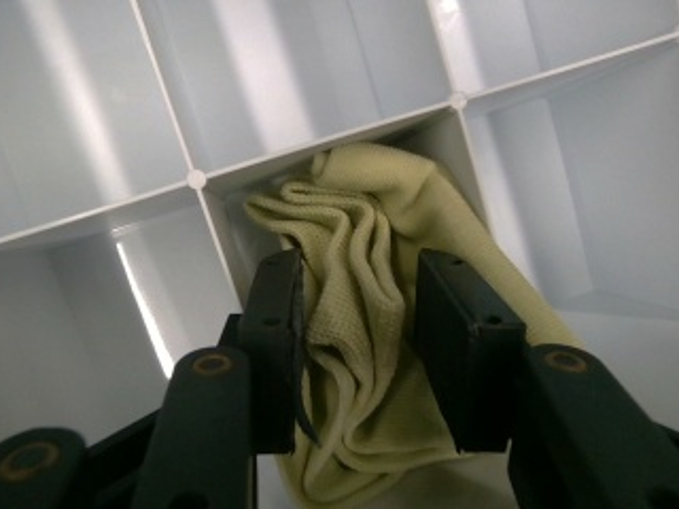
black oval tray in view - nope
farther from lens, the spot at pixel (567, 151) or the spot at pixel (374, 155) - the spot at pixel (567, 151)
soft yellow cloth visible - yep
viewer distance to the spot at pixel (569, 100) - 0.151 m
